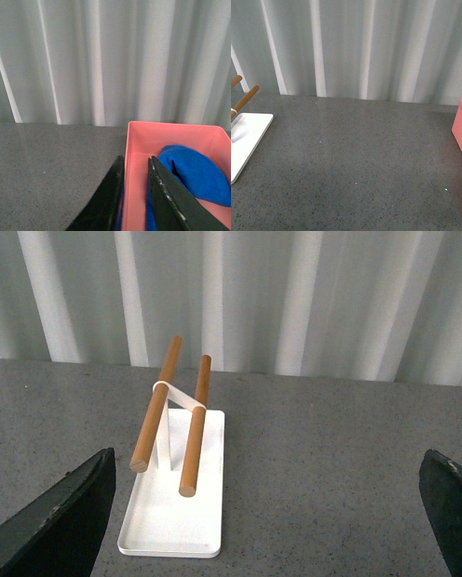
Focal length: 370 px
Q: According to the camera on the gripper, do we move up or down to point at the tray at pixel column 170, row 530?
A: down
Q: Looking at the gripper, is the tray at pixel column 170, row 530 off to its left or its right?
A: left
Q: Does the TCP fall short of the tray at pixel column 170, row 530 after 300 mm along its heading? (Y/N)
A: N
